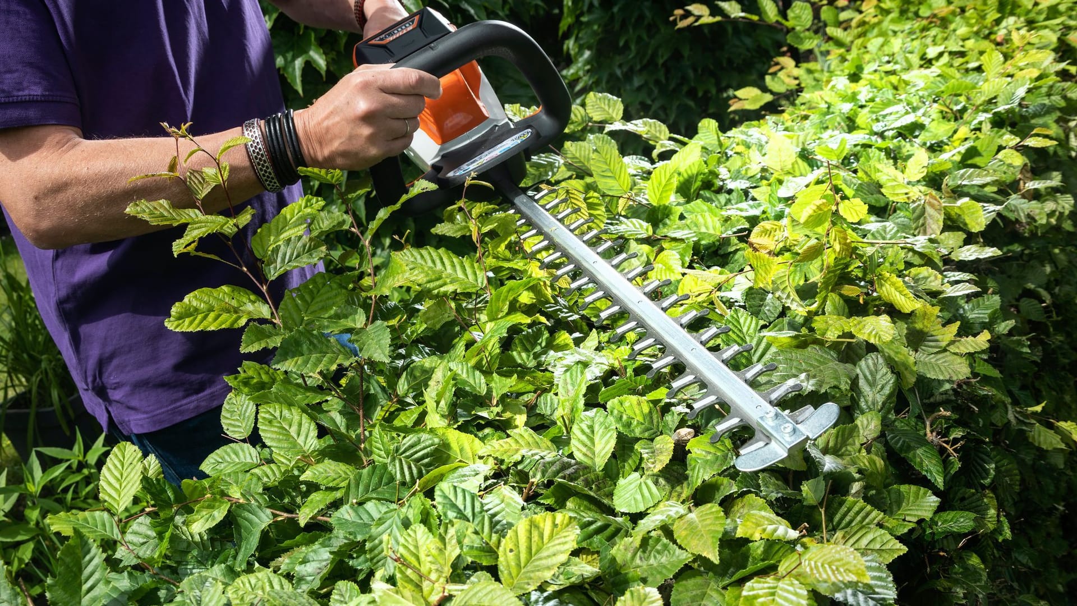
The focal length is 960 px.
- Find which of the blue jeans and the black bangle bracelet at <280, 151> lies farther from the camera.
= blue jeans
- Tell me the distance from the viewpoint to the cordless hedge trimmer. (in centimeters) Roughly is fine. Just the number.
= 81
